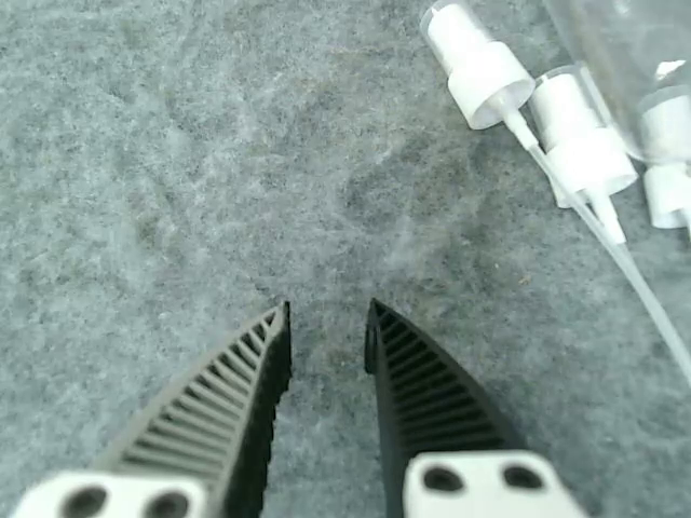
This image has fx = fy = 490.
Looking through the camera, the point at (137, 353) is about fourteen centimetres away.
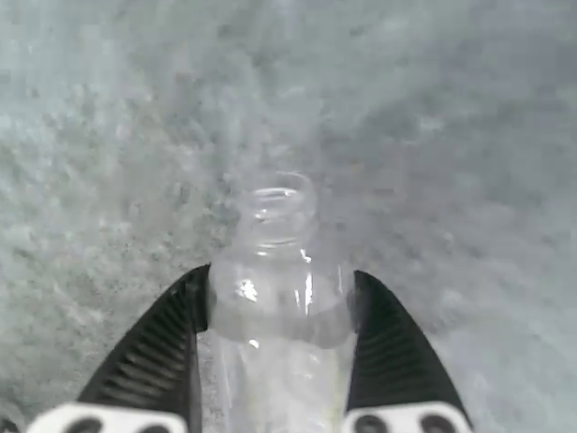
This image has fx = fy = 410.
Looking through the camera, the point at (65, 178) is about fourteen centimetres away.
